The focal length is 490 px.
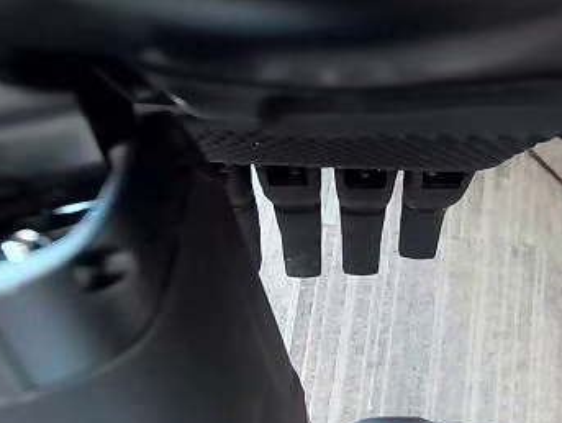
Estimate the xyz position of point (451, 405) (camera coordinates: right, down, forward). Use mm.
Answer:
(205, 236, 569)

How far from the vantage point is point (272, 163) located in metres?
0.098

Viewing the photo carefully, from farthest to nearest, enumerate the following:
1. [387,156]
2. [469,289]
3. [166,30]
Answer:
1. [469,289]
2. [387,156]
3. [166,30]

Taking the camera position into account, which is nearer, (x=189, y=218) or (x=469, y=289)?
(x=189, y=218)

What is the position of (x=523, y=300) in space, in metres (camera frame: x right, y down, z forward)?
(0.302, 0.113, 0.579)

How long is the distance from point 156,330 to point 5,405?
0.050 feet

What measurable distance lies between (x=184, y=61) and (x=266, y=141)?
3.5 cm

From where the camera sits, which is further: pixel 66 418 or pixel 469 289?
pixel 469 289

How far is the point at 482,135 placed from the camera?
0.070 m

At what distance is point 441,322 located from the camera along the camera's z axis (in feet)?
1.966

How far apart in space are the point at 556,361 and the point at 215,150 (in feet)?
2.005

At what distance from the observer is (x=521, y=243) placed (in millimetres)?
594

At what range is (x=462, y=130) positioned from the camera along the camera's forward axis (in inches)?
2.67

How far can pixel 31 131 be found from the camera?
0.056 meters

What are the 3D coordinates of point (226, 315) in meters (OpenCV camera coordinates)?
(-0.007, 0.014, 0.066)

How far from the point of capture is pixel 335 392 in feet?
2.011

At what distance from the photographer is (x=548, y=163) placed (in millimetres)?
611

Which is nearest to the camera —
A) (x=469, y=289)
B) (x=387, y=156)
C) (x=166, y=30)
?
(x=166, y=30)

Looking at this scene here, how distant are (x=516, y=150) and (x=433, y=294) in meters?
0.560

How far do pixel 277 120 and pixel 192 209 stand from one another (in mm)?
16

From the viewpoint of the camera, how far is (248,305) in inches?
2.81

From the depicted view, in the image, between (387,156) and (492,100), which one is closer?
(492,100)
